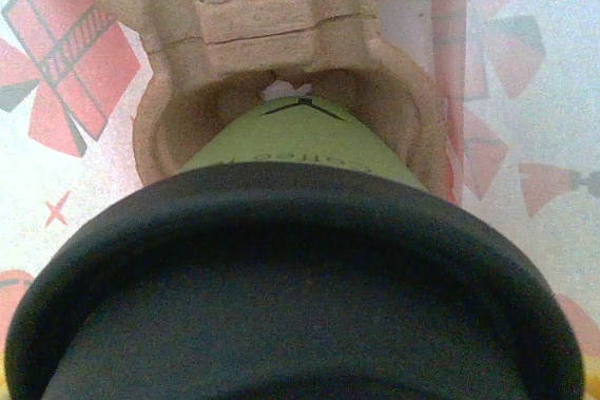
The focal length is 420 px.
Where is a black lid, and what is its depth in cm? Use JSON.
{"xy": [296, 296], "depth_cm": 5.2}
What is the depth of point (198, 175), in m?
0.06
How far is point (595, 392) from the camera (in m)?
0.07
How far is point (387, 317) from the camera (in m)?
0.05
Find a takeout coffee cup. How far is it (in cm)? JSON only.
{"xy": [296, 143], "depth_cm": 8.9}
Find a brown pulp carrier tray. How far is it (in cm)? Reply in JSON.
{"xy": [266, 21], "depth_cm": 13.0}
